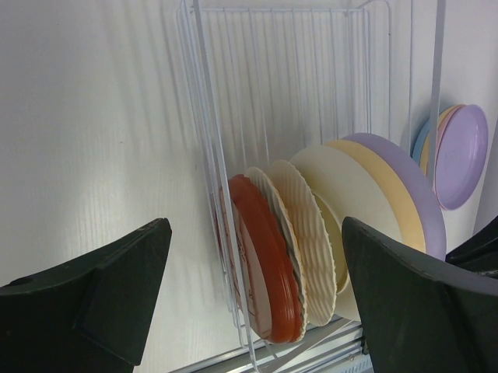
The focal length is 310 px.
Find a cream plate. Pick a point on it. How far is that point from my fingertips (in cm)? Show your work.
Where the fingertips would meet: at (254, 226), depth ≈ 14.9 cm
Cream plate: at (305, 217), depth ≈ 26.1 cm
Forward = object depth - fingertip depth = 26.1 - 14.9 = 11.2 cm
Right of the fingertips ≈ 4.4 cm
Down from the fingertips ≈ 0.7 cm
Distance = sqrt(forward^2 + right^2 + down^2) = sqrt(11.2^2 + 4.4^2 + 0.7^2) = 12.1 cm
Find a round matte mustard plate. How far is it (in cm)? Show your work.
Location: (393, 188)
Opposite edges: (346, 140), (424, 240)
Apparent size = sqrt((424 - 346)^2 + (240 - 140)^2) = 127 px
Actual size ≈ 12.1 cm
Depth = focal length * actual size / apparent size = 310 * 12.1 / 127 = 29.5 cm
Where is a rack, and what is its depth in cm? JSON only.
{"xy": [284, 79], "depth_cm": 39.4}
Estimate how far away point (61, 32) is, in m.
0.269
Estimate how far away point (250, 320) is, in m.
0.280
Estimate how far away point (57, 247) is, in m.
0.303
